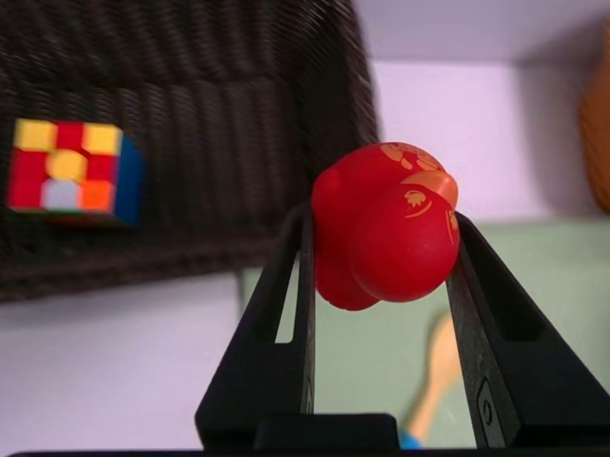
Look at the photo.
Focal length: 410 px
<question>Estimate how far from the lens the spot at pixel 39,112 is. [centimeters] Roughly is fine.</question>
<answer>33cm</answer>
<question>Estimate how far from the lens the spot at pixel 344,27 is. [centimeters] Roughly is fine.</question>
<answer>27cm</answer>
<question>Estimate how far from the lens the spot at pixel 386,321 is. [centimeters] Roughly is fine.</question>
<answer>33cm</answer>
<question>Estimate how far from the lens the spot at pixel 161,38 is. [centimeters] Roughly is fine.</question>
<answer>31cm</answer>
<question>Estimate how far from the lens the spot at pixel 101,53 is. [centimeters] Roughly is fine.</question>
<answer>32cm</answer>
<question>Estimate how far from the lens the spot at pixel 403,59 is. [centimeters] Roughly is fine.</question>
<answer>38cm</answer>
